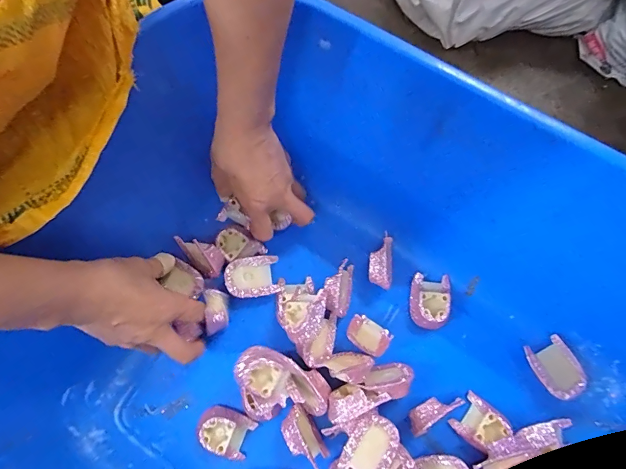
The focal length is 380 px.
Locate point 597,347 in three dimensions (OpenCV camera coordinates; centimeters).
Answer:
(28.0, 11.1, 37.5)

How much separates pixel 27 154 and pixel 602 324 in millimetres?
505

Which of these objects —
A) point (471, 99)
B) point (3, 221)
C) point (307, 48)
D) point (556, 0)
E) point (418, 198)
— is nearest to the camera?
point (3, 221)

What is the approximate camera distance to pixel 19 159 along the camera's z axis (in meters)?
0.267

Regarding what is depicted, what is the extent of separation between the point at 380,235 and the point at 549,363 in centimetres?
20.5

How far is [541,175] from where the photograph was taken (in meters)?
0.297

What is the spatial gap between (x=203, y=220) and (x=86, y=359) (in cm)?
18.0

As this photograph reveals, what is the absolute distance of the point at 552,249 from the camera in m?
0.340

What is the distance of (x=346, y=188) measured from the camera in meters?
0.406

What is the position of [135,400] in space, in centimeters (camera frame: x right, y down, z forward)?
(-18.1, 16.9, 39.1)

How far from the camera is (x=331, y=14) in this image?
29.4 centimetres

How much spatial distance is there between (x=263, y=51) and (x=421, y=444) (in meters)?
0.375

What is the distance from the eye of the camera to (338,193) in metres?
0.412

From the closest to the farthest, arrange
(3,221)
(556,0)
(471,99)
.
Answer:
(3,221) → (471,99) → (556,0)

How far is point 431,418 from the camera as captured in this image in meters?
0.345

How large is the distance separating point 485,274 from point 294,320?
7.76 inches

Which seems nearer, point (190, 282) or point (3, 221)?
point (3, 221)

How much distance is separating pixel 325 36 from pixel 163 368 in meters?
0.351

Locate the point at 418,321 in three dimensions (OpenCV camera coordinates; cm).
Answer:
(10.8, 8.8, 38.9)

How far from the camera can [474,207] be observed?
0.353m

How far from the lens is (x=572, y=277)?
0.345 m

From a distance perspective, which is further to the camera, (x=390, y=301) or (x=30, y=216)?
(x=390, y=301)
